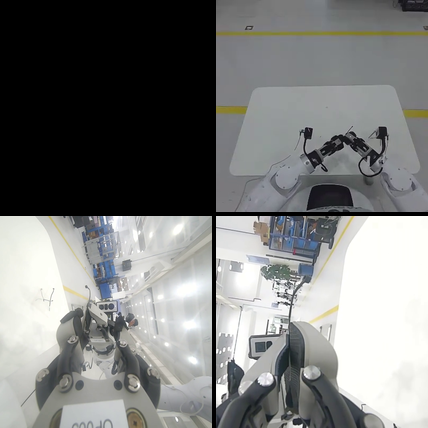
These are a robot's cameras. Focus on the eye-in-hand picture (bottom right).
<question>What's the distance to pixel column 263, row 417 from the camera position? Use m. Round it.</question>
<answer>0.08</answer>
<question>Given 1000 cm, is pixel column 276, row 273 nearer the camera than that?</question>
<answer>Yep.</answer>
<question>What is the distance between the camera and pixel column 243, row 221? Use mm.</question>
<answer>4652</answer>
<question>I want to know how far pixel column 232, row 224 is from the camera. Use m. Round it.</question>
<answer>4.58</answer>
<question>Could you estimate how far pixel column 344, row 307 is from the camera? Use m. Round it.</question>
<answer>0.69</answer>
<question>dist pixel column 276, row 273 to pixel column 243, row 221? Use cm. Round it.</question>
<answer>169</answer>
